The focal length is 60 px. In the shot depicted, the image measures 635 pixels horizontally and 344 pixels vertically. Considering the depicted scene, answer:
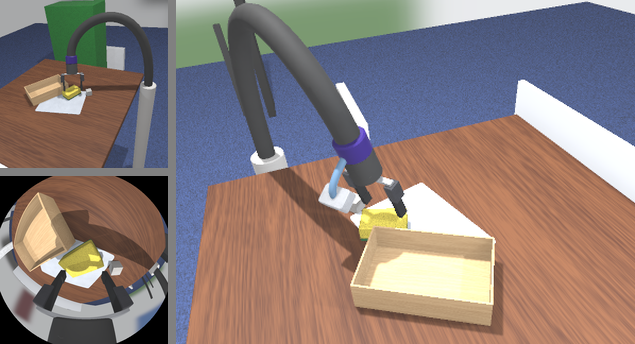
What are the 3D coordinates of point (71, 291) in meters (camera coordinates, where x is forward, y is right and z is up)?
(0.315, -0.083, -0.208)

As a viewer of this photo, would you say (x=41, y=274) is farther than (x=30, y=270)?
Yes

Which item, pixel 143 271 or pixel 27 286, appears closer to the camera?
pixel 143 271

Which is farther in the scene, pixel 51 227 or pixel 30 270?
pixel 30 270

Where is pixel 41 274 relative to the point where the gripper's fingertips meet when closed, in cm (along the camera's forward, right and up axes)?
(12.9, -25.5, -5.5)

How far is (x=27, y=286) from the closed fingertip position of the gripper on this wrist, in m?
0.602

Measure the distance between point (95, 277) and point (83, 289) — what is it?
0.125 metres

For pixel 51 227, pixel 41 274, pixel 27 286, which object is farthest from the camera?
pixel 27 286

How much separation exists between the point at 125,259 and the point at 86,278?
0.158m

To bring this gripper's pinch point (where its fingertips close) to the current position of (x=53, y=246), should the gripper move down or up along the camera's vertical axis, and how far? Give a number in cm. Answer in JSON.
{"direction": "up", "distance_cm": 7.3}

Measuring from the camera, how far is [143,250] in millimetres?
112

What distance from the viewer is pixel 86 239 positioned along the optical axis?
0.418 ft

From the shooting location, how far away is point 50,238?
5.02 inches

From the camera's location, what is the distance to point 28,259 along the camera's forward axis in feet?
0.531

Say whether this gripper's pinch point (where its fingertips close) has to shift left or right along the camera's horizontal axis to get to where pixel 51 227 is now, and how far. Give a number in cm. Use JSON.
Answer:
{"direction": "left", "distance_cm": 8.4}

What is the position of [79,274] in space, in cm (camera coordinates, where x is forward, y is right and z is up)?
(14.4, -1.1, -3.9)

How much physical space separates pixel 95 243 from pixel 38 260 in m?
0.230

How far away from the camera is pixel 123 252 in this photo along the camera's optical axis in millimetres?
131

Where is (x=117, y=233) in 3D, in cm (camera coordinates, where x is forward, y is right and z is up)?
(10.8, 8.0, 6.3)

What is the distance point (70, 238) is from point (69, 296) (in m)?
0.465

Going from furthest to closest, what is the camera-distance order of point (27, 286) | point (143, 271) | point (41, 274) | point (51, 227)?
1. point (27, 286)
2. point (41, 274)
3. point (143, 271)
4. point (51, 227)

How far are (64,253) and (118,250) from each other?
0.153 m

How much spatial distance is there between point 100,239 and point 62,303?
24.40 inches

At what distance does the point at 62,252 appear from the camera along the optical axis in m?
0.087

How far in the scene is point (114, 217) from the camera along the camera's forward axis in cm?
8.6

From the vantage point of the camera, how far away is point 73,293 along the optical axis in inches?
12.95

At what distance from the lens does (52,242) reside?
0.443ft
